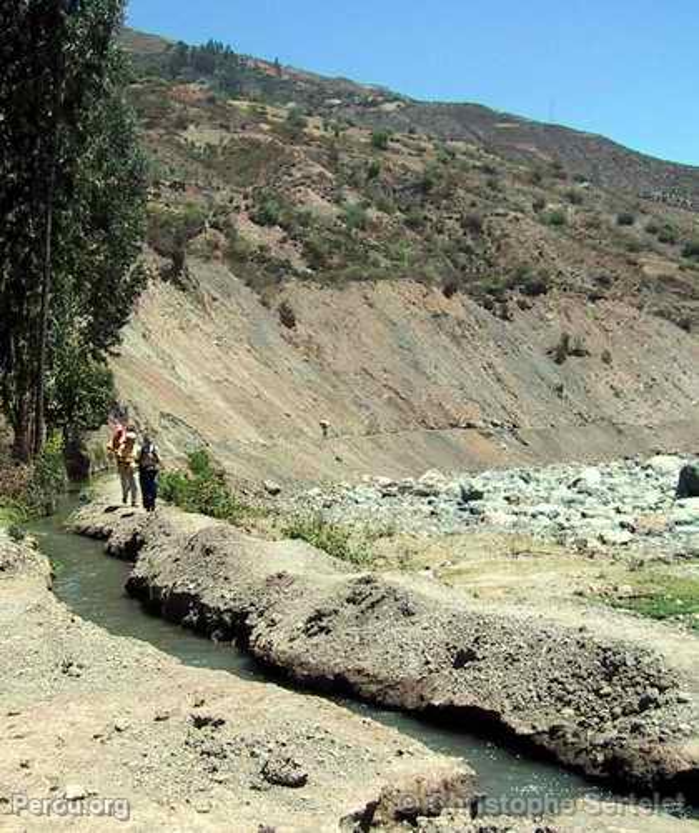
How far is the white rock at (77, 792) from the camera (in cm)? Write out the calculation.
Edges: (64, 793), (87, 793)
Real span: about 16.0 cm
Apparent span = 87 - 64 = 23 px
Focal length: about 1120 px
Distance = focal length * real span / apparent span = 1120 * 16.0 / 23 = 779.1 cm
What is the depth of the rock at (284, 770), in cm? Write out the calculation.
Edges: (260, 767), (308, 776)
Real span: about 37.2 cm
Apparent span = sqrt((308 - 260)^2 + (776 - 767)^2) = 49 px
Distance = focal length * real span / apparent span = 1120 * 37.2 / 49 = 850.3 cm
